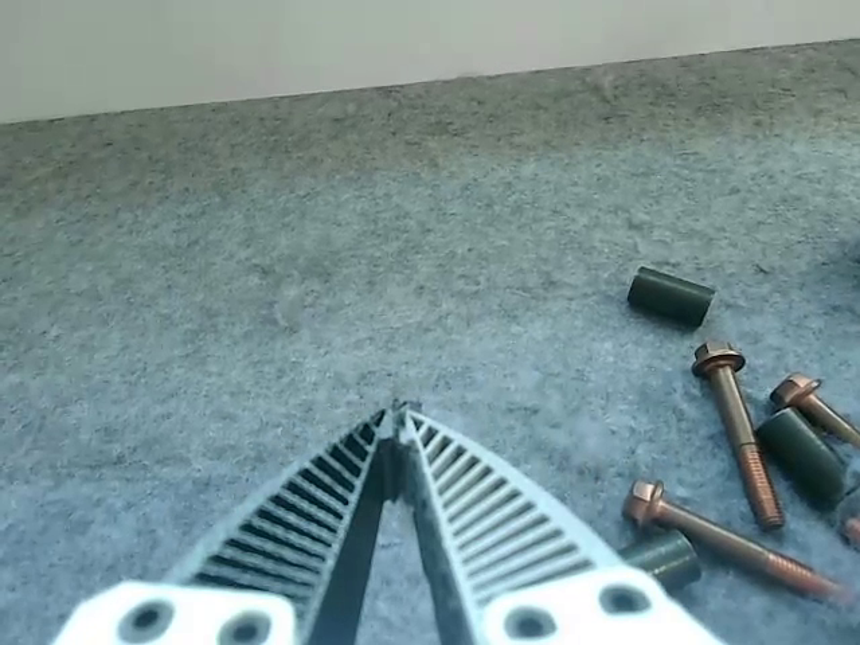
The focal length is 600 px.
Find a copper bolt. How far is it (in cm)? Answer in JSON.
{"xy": [718, 359], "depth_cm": 25.1}
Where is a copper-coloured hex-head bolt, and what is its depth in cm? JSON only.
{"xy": [647, 507], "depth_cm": 21.3}
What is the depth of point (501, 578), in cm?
8.5
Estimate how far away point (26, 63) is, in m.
0.427
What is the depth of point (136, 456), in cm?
26.0
